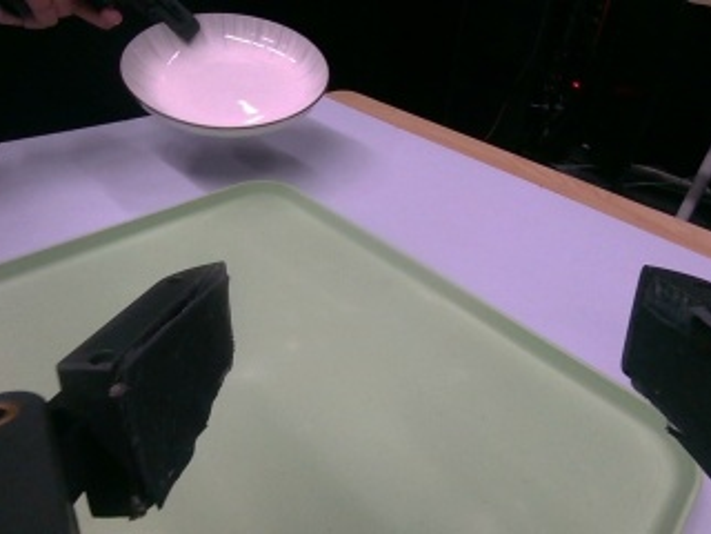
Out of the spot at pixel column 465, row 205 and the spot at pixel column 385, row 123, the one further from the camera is the spot at pixel column 385, row 123.
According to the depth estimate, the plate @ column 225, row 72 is four hundred eighty-three millimetres from the camera.
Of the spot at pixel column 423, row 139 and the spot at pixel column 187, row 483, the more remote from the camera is the spot at pixel column 423, row 139.
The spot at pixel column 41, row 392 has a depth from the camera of two hundred fifty-eight millimetres.
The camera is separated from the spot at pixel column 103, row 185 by four hundred forty-one millimetres.
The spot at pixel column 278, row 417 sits two hundred fifty-one millimetres from the camera.
